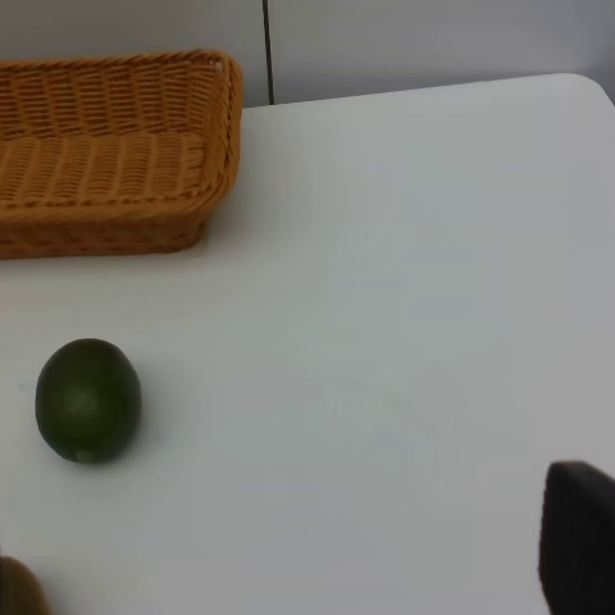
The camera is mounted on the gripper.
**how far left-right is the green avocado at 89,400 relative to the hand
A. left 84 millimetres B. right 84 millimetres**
A. left 84 millimetres

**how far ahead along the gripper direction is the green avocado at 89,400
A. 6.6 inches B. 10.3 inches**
B. 10.3 inches

